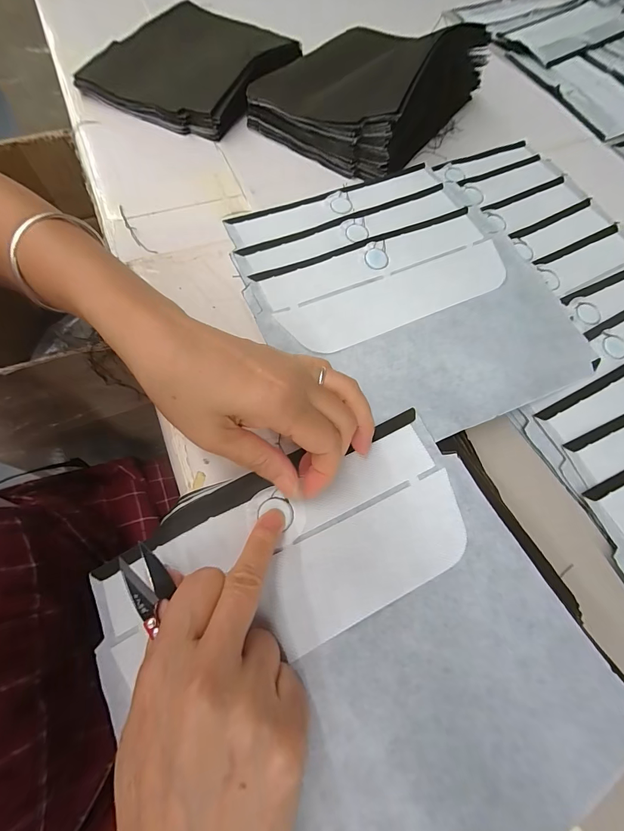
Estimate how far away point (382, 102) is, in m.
0.398
